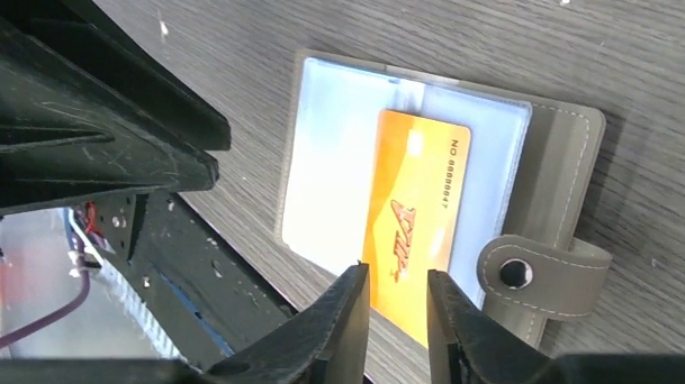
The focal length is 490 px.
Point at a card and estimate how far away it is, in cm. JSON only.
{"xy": [422, 143], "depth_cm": 18.2}
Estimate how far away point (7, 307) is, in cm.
66.0
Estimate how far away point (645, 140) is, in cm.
15.4
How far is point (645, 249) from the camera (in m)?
0.157
